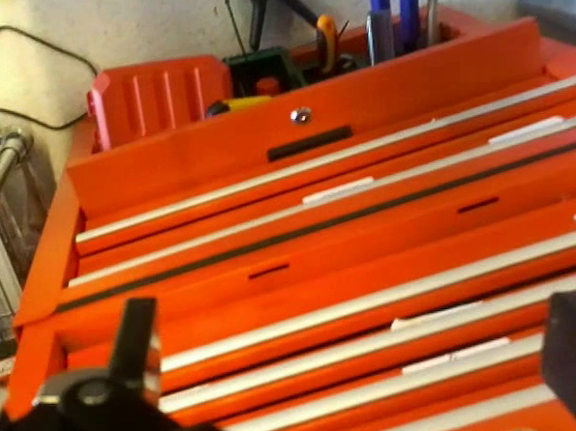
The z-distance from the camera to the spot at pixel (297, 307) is 528 mm.
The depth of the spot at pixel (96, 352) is 561 mm.
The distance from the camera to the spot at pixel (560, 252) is 500 mm.
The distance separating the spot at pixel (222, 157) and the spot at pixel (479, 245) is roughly 342 mm.
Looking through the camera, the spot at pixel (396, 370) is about 444 mm away.
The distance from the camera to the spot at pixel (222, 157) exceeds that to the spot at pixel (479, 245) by 251 mm.
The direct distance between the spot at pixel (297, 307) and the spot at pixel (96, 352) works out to 171 mm.
